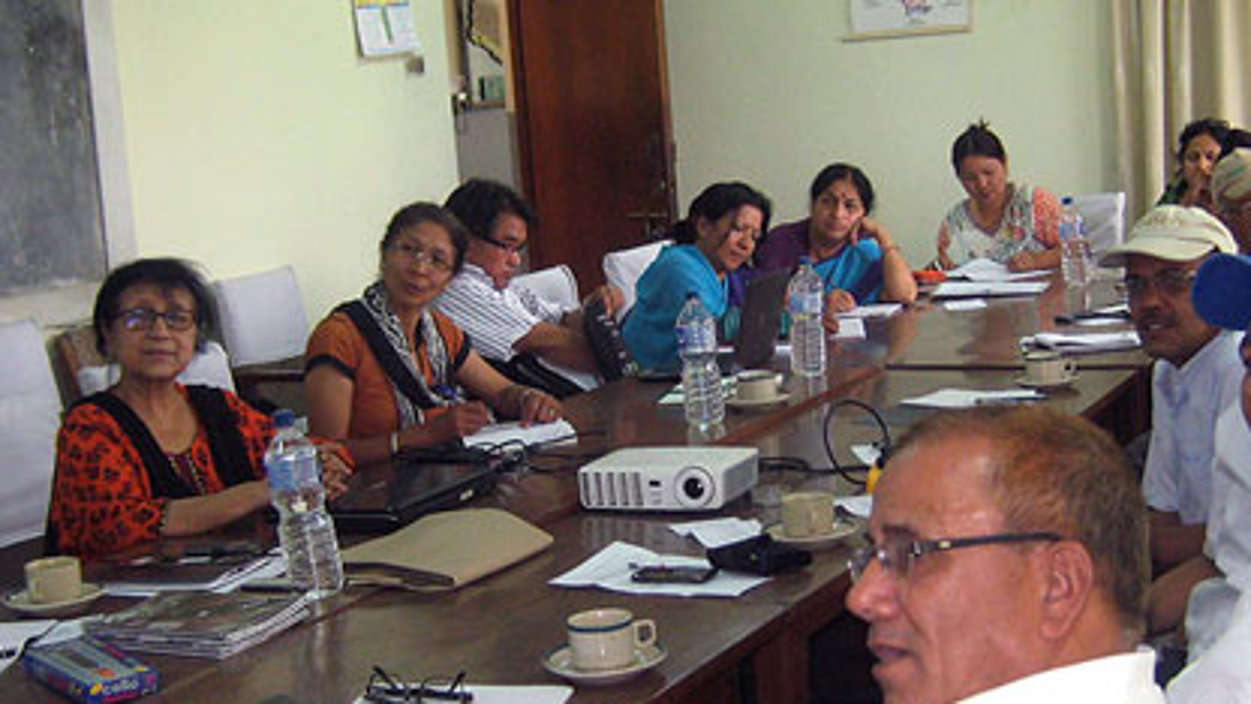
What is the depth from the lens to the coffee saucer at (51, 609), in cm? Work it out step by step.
Edge pixels: (0, 608), (102, 597)
Physical size across the line of sight ≈ 15.0 cm
Size in pixels = sqrt((102 - 0)^2 + (608 - 597)^2) = 103 px
Focal length ≈ 1600 px
Distance = focal length * physical size / size in pixels = 1600 * 15.0 / 103 = 233.0 cm
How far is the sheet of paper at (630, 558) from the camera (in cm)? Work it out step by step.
Edge pixels: (550, 583), (767, 579)
Physical size across the line of sight ≈ 31.1 cm
Size in pixels = sqrt((767 - 550)^2 + (583 - 579)^2) = 217 px
Distance = focal length * physical size / size in pixels = 1600 * 31.1 / 217 = 229.3 cm
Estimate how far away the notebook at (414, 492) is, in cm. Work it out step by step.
Edge pixels: (330, 514), (495, 463)
Physical size across the line of sight ≈ 29.8 cm
Size in pixels = sqrt((495 - 330)^2 + (514 - 463)^2) = 173 px
Distance = focal length * physical size / size in pixels = 1600 * 29.8 / 173 = 275.6 cm
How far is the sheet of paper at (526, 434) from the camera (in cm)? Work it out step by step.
Edge pixels: (464, 438), (576, 431)
Physical size across the line of sight ≈ 23.7 cm
Size in pixels = sqrt((576 - 464)^2 + (438 - 431)^2) = 112 px
Distance = focal length * physical size / size in pixels = 1600 * 23.7 / 112 = 338.6 cm
